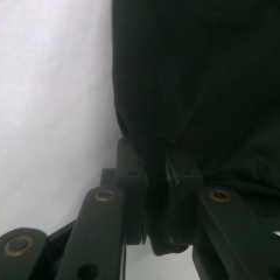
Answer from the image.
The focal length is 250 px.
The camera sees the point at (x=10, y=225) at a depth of 4.2 inches.
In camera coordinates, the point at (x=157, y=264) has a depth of 5.0 inches.
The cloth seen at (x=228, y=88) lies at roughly 5.6 inches from the camera.
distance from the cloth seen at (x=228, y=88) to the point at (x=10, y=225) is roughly 5.1 inches
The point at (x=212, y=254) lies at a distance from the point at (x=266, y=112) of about 4.5 inches.
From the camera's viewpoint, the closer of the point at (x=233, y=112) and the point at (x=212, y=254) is the point at (x=212, y=254).
